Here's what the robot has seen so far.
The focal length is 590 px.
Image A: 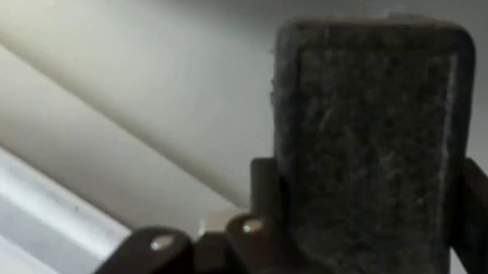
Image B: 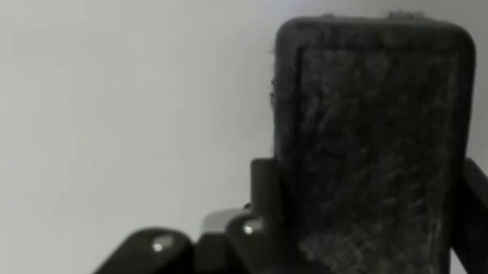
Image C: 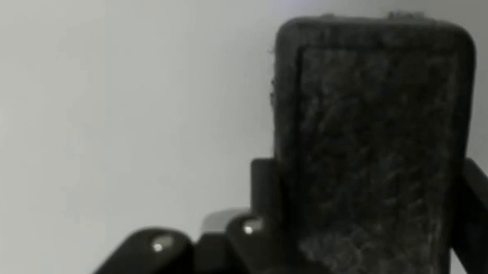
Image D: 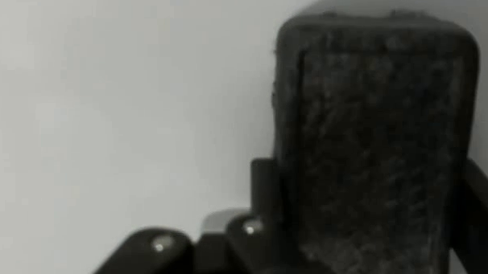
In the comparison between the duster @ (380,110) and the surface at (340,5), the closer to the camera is the duster @ (380,110).
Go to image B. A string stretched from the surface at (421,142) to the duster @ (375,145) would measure 11 mm.
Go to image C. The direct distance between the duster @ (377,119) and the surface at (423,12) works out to 120 mm.
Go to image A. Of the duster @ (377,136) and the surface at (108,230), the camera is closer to the duster @ (377,136).
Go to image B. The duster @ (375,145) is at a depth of 147 mm.
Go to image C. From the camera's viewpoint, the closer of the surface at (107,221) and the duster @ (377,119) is the duster @ (377,119).
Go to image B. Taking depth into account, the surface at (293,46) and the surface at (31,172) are 156 mm apart.
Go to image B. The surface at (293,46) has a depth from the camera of 141 mm.
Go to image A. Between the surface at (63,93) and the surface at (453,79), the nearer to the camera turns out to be the surface at (453,79).
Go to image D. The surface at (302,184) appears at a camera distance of 150 mm.
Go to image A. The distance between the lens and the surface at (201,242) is 127 mm.
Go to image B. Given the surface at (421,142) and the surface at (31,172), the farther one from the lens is the surface at (31,172).
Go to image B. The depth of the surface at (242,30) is 245 mm.
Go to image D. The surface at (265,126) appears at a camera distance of 200 mm.
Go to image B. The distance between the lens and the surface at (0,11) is 241 mm.
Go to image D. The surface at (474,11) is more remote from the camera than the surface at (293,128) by 41 mm.
